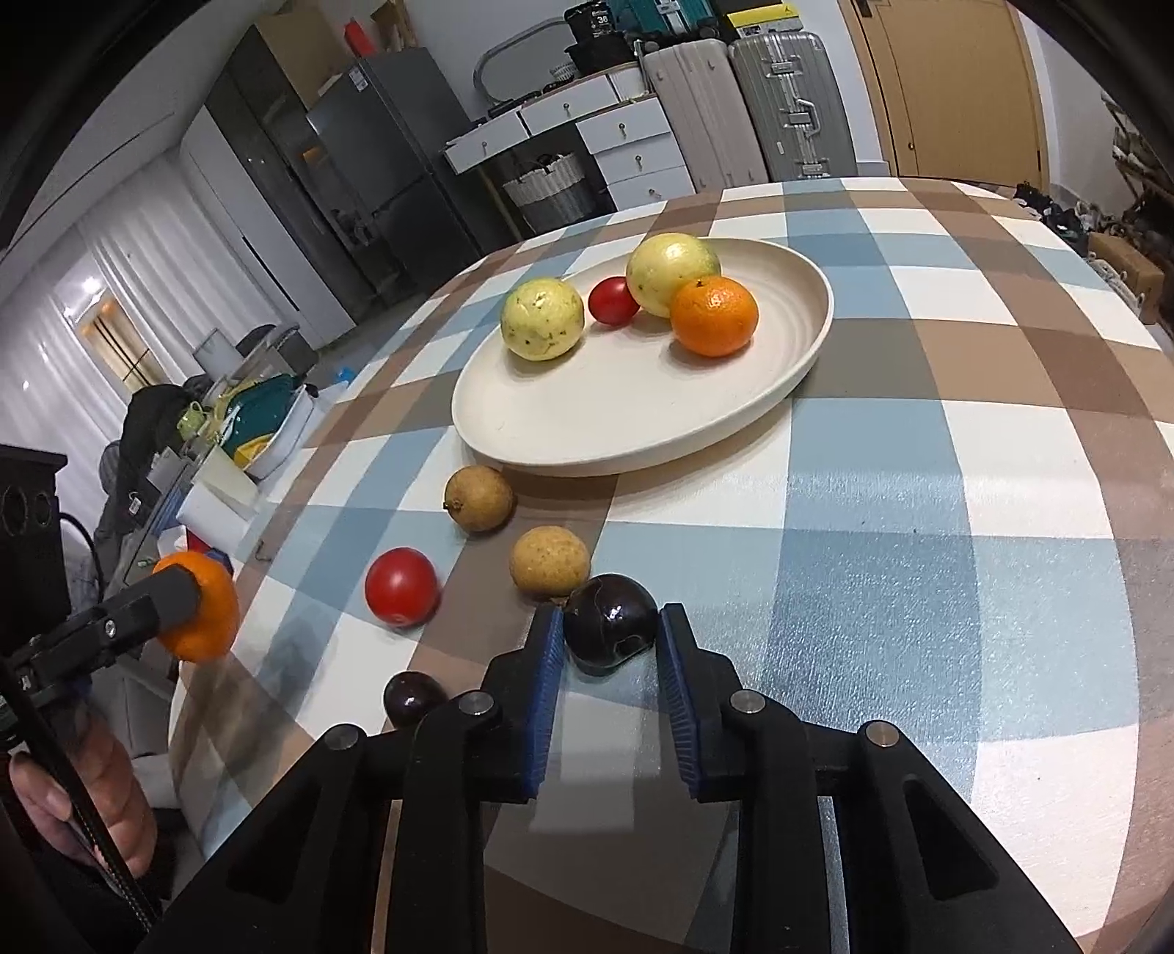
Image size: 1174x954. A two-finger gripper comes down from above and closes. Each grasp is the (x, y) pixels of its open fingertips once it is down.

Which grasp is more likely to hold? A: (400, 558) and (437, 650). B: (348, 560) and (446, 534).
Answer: A

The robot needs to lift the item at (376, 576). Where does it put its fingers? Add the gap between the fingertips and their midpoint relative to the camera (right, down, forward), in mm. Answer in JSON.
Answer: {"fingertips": [[383, 651], [452, 547]], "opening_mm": 55, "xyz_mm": [-81, 38, 174]}

